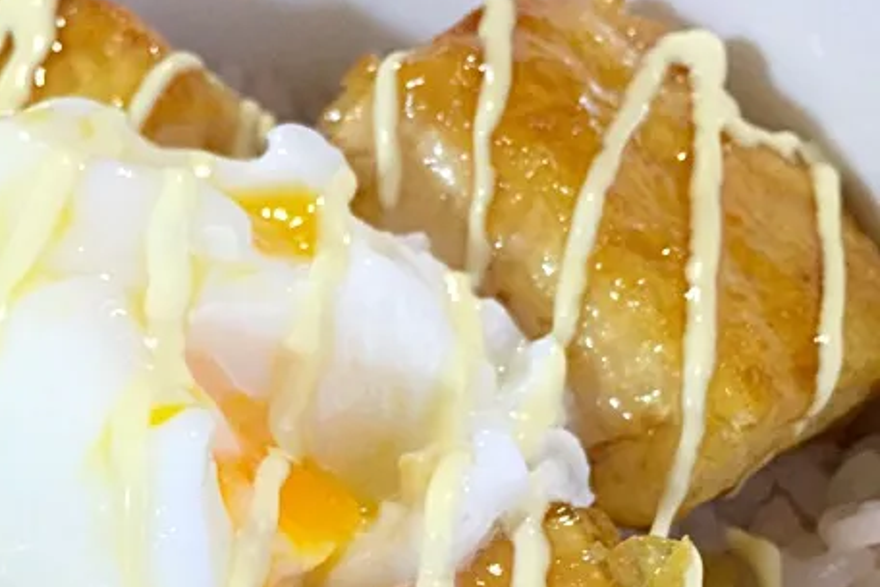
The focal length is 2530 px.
The camera sees the poached egg at a depth of 8.8 in.
The distance from the camera to the runny egg yolk @ (302, 491) comes out to 9.0 in.
The point at (774, 195) is at a depth of 10.3 in.
Between the point at (55, 537) and the point at (506, 178), the lens is nearest to the point at (55, 537).
The distance from the camera to the point at (620, 280) is 10.0 in.
Going straight from the runny egg yolk @ (302, 491) to the poached egg @ (163, 391) covers 0.6 in.
